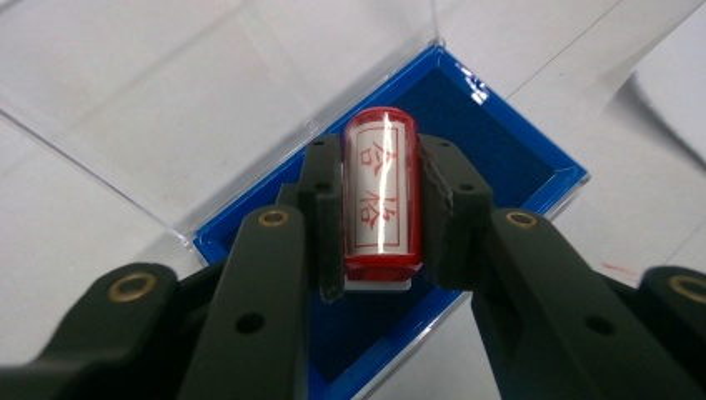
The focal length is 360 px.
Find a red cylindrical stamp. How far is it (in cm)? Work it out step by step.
Position in the image: (380, 162)
Opposite edges: (382, 107), (382, 280)
Size in pixels = 280 - 107 = 173 px
True size ≈ 5.1 cm
Distance from the camera = focal length · true size / size in pixels = 360 · 5.1 / 173 = 10.6 cm
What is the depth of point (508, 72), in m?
0.169
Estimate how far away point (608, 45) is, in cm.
17.0
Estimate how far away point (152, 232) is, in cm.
15.7
